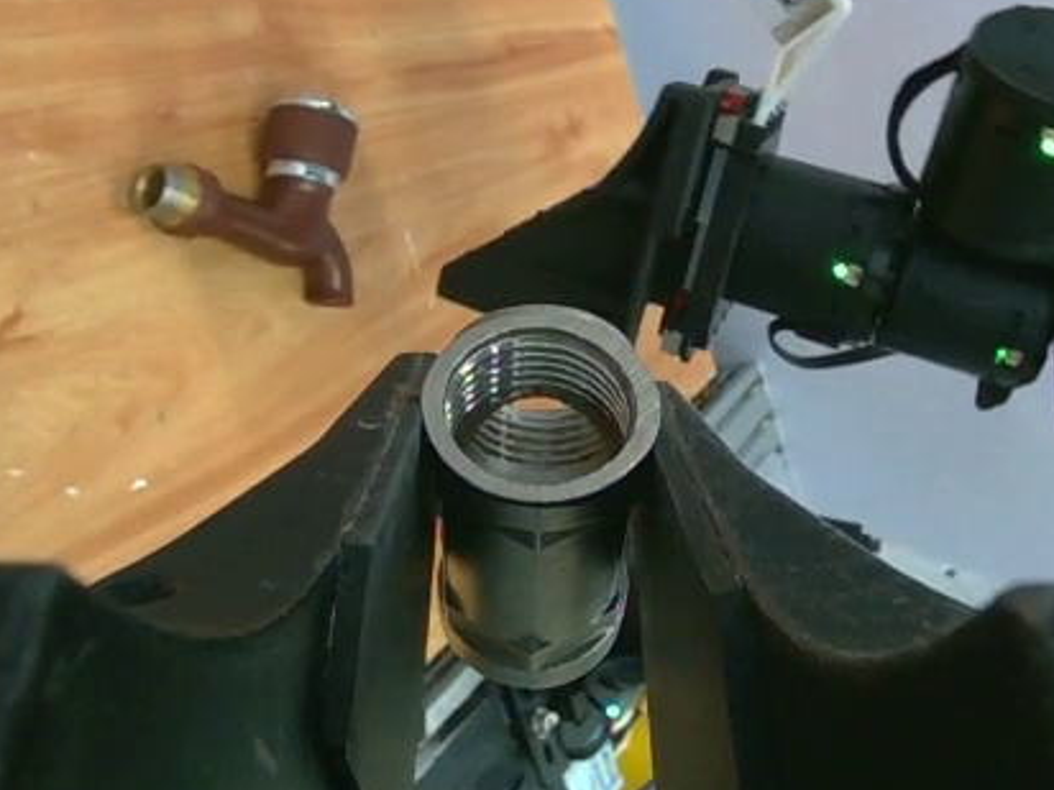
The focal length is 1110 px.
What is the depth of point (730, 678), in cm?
6.4
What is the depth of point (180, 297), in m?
0.418
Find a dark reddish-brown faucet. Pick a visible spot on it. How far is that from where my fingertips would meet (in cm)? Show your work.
Where the fingertips would meet: pixel (538, 396), depth ≈ 14.9 cm
Dark reddish-brown faucet: pixel (280, 223), depth ≈ 44.2 cm
Ahead = object depth − fingertip depth = 44.2 − 14.9 = 29.3 cm
Right of the fingertips ≈ -10.5 cm
Down from the fingertips ≈ -3.3 cm
Distance = √(ahead² + right² + down²) = √(29.3² + (-10.5)² + (-3.3)²) = 31.3 cm
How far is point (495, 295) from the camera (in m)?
0.412
